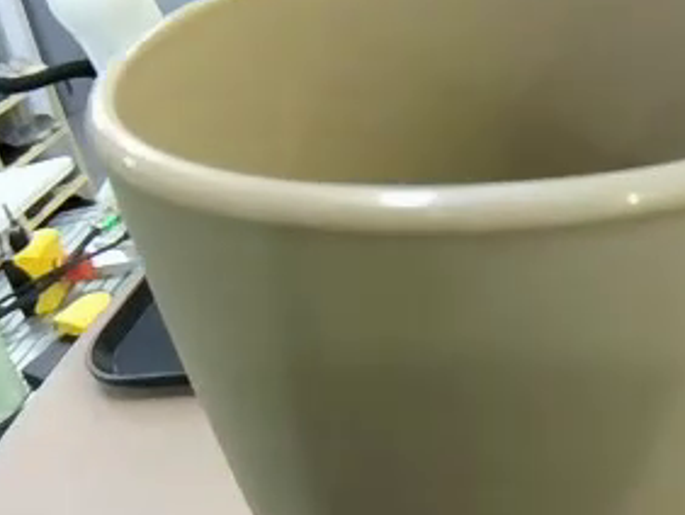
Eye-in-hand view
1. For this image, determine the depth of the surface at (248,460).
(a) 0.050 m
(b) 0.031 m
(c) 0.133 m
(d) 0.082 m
d
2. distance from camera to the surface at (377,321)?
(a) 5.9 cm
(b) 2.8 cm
a
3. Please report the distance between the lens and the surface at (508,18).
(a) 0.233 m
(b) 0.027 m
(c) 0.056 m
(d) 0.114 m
d
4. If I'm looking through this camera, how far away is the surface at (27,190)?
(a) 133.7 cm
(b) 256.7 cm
a
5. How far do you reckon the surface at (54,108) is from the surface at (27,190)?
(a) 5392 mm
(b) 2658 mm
b
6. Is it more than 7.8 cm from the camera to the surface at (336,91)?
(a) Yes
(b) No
a
